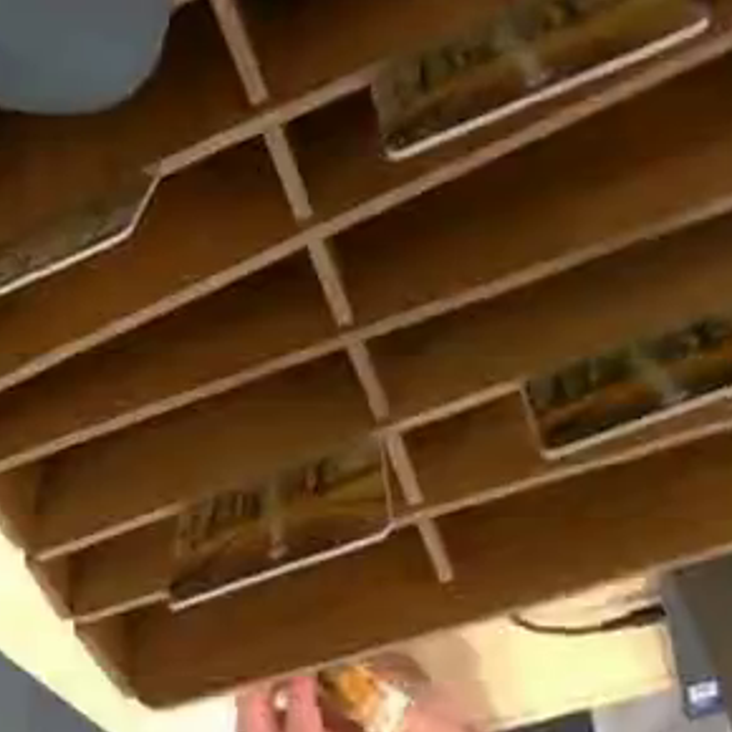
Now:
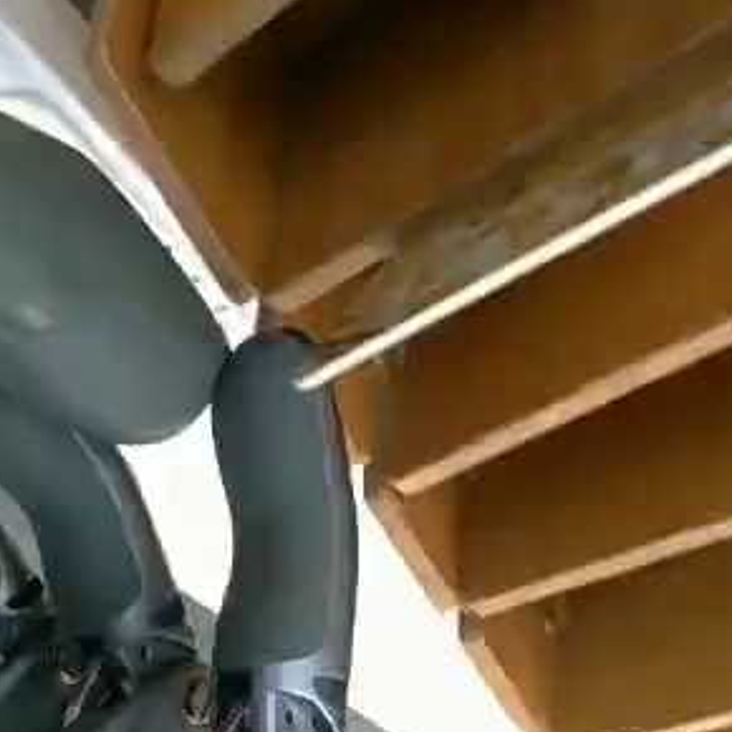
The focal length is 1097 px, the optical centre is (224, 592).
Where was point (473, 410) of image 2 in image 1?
out of view
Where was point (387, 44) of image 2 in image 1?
out of view
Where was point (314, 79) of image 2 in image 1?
out of view
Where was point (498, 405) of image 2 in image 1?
out of view
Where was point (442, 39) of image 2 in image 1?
out of view
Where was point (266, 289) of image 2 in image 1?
out of view
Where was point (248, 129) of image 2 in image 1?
out of view
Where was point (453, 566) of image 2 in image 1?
out of view
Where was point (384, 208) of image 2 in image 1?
out of view
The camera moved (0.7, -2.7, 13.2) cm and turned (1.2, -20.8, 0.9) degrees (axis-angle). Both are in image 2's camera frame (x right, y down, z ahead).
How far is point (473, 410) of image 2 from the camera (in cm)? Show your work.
Same point in image 1: out of view, so can't triangulate
Depth by eye ~ 13.4 cm
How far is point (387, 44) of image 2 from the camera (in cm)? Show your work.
Same point in image 1: out of view, so can't triangulate
Depth by eye ~ 14.1 cm
